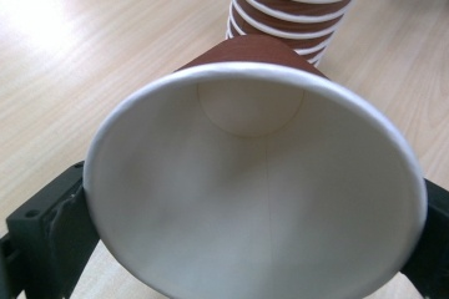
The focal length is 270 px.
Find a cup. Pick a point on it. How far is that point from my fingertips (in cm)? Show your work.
Where the fingertips would meet: at (227, 167), depth ≈ 11.4 cm
Cup: at (255, 188), depth ≈ 11.7 cm
Ahead = object depth - fingertip depth = 11.7 - 11.4 = 0.3 cm
Right of the fingertips ≈ 1.2 cm
Down from the fingertips ≈ 0.9 cm
Straight-line distance = sqrt(ahead^2 + right^2 + down^2) = sqrt(0.3^2 + 1.2^2 + 0.9^2) = 1.5 cm
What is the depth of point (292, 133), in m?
0.124
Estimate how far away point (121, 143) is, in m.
0.079
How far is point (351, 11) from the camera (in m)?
0.293
